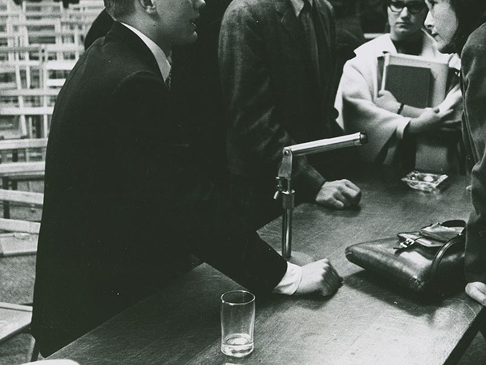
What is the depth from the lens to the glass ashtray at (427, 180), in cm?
265.6
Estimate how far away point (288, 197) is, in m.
1.944
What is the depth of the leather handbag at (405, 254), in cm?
181.8
